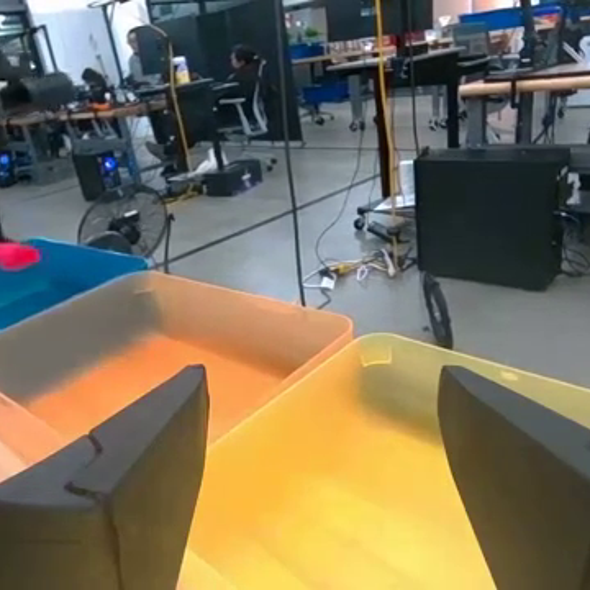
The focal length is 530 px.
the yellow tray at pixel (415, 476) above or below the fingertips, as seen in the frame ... Below
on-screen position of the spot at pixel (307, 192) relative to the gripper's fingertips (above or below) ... Above
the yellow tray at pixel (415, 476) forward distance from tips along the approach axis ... 16 centimeters
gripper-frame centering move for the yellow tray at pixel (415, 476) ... Right 7 centimeters; down 15 centimeters
